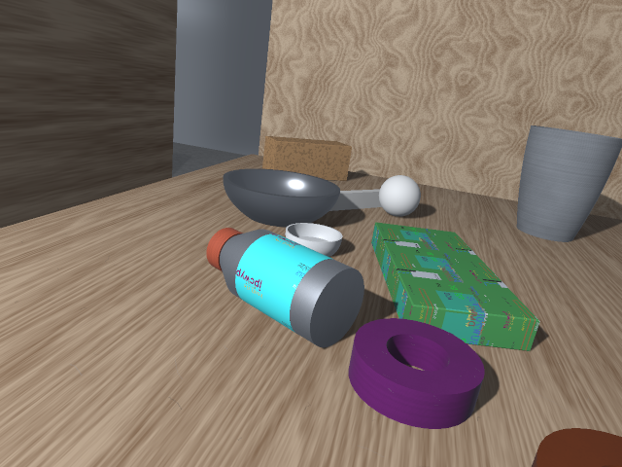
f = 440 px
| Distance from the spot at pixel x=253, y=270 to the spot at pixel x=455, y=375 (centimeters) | 12 |
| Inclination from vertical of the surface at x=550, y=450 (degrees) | 90 |
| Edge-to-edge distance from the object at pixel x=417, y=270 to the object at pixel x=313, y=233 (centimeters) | 3 |
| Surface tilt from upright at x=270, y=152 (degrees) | 0 |
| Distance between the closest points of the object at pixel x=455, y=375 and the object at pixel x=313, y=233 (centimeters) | 13 |
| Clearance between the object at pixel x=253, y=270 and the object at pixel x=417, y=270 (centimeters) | 3 |
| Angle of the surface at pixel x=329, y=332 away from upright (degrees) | 0 |
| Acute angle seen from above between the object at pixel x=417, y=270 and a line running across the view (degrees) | 90 |
